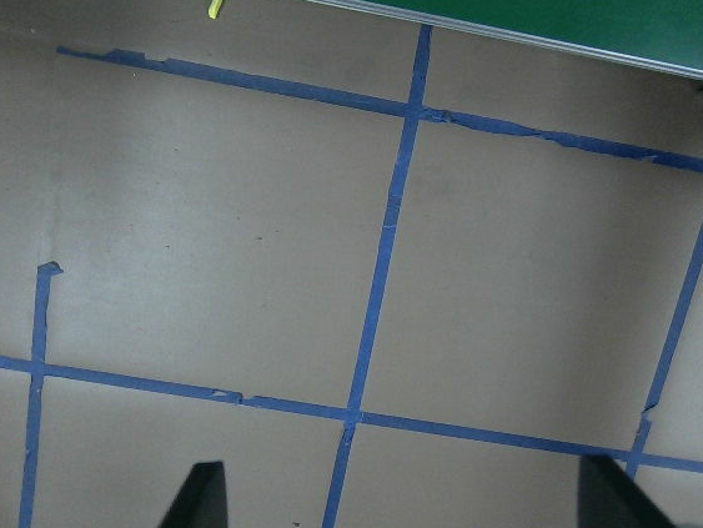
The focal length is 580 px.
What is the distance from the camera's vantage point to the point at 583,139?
16.56 inches

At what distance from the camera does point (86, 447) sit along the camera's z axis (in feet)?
1.52

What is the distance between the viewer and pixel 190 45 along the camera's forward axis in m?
0.40

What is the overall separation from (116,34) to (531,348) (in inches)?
15.05

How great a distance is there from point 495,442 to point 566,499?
84mm

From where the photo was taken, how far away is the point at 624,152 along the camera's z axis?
1.390ft

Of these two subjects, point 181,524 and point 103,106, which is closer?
point 181,524

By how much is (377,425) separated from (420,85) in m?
0.27

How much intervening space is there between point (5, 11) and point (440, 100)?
0.30 meters

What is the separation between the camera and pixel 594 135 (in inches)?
16.56

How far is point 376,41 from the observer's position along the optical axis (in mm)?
402

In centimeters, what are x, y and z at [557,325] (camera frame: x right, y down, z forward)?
(16.2, 4.8, 45.2)

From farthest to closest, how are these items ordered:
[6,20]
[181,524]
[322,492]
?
[322,492] → [6,20] → [181,524]

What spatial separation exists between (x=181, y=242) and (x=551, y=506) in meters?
0.37

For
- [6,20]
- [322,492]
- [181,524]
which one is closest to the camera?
[181,524]

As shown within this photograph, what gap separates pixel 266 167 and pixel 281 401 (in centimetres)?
18.3

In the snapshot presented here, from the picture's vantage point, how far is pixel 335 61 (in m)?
0.41

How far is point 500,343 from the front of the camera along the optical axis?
454 mm

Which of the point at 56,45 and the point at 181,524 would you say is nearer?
the point at 181,524

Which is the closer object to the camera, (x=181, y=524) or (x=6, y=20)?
(x=181, y=524)

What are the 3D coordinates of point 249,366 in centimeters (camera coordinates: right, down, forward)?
(-8.0, 8.0, 45.2)

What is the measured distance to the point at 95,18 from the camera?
0.39m

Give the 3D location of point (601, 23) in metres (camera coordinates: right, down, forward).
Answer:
(0.146, -0.141, 0.336)
